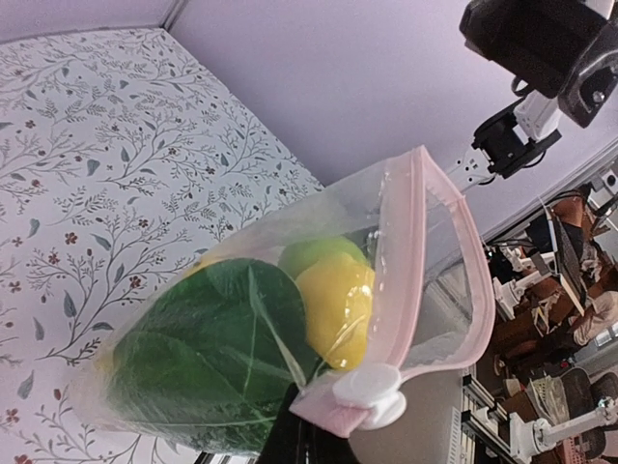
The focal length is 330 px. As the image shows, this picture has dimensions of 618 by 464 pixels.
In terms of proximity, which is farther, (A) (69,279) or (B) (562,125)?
(B) (562,125)

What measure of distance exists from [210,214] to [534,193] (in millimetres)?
723

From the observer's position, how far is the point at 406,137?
28.24 inches

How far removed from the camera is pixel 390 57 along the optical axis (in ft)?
2.109

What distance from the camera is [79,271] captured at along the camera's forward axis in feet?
1.022

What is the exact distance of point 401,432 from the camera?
1.611 ft

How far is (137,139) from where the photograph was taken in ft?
1.554

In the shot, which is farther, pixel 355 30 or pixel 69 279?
pixel 355 30

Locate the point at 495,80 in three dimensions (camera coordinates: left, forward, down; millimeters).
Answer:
(-410, 582, -317)

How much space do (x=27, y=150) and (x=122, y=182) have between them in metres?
0.151

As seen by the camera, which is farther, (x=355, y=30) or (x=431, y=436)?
(x=355, y=30)

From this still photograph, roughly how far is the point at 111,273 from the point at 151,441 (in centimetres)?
19.5

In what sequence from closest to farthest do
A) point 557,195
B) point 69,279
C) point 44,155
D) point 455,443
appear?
point 69,279, point 44,155, point 455,443, point 557,195

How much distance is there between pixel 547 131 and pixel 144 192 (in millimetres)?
604

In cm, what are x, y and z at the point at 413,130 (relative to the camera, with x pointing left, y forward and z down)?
(-24.6, 70.2, -22.2)

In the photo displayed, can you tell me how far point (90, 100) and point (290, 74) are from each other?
18.37 inches

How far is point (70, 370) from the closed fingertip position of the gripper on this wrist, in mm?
296

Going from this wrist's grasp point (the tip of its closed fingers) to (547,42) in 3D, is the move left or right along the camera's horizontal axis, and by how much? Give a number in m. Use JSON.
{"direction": "right", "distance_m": 0.148}

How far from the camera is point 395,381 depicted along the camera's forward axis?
0.209ft

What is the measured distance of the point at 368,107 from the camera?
715 mm

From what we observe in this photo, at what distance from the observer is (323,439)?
0.209 ft

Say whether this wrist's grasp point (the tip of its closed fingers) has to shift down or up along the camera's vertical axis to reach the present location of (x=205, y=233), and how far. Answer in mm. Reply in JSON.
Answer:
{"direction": "up", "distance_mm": 43}

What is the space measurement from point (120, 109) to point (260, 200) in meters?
0.304

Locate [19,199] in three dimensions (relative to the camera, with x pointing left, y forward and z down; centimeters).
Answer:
(34.5, 29.2, -3.4)

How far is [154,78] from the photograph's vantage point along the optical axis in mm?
583

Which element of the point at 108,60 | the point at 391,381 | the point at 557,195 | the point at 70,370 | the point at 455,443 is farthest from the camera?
the point at 557,195

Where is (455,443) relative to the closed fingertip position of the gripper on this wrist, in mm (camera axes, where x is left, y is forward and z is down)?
(-327, 470, 419)
